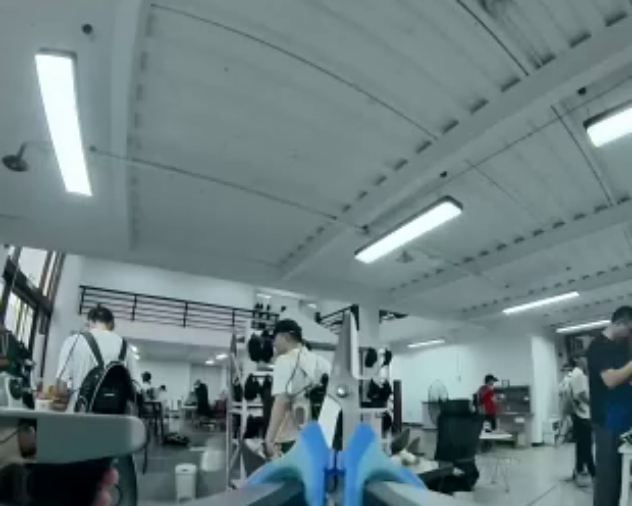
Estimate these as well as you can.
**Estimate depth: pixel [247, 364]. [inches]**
114.3 inches

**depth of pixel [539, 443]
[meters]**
3.892 meters

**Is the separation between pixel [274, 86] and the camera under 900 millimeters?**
no

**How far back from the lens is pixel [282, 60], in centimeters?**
160.4 centimeters

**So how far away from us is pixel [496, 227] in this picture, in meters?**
2.944 meters

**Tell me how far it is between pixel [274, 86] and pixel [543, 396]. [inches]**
216.0 inches

